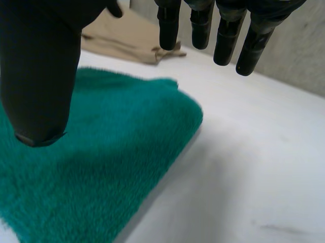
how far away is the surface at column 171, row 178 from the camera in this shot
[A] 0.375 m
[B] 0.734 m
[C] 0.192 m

[C] 0.192 m

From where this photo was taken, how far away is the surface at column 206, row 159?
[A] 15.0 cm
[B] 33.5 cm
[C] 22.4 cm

[C] 22.4 cm

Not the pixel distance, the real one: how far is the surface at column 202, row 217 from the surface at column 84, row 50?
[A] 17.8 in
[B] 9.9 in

[A] 17.8 in

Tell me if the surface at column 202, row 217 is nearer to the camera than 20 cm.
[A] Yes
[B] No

[A] Yes

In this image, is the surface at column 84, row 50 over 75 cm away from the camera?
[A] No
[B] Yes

[A] No

